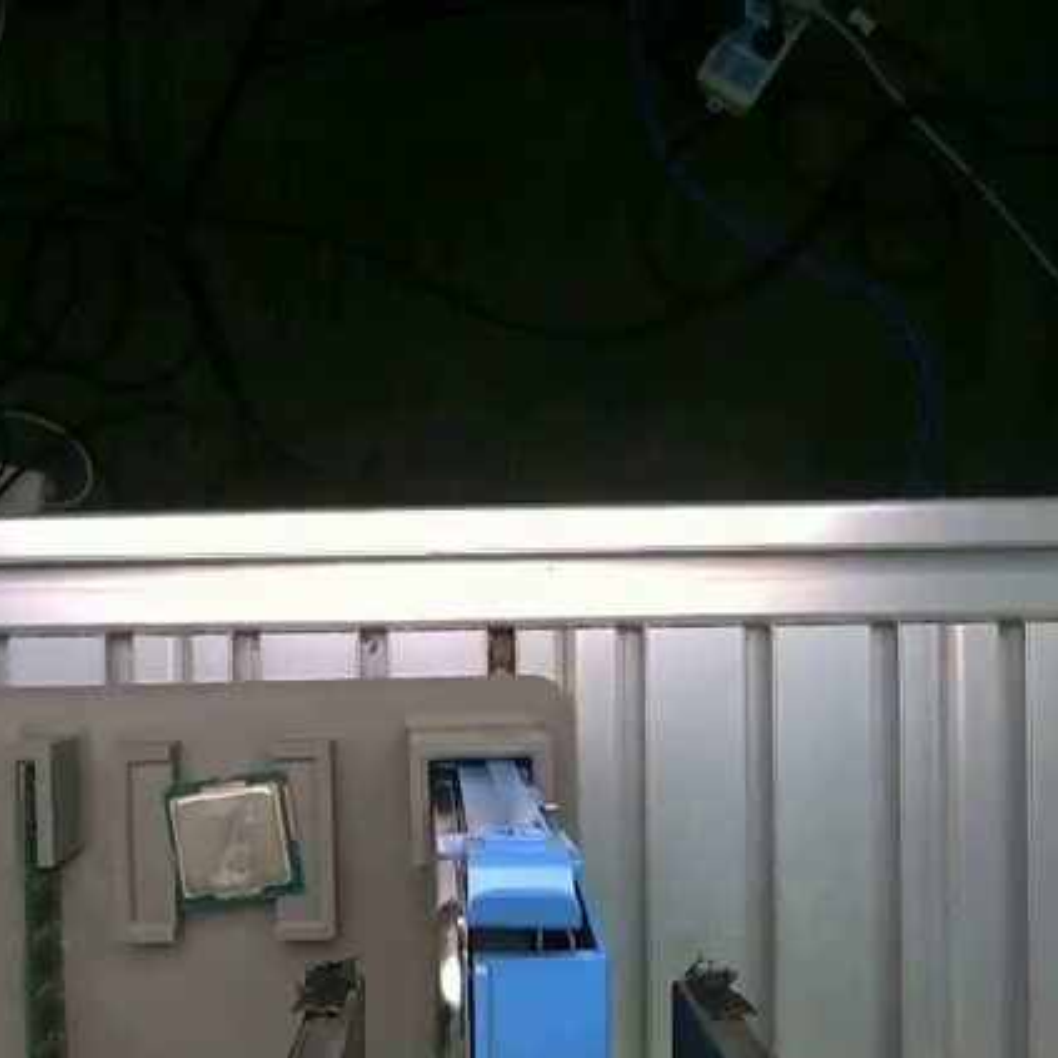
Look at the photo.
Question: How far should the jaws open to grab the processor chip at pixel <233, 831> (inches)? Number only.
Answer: 1.4

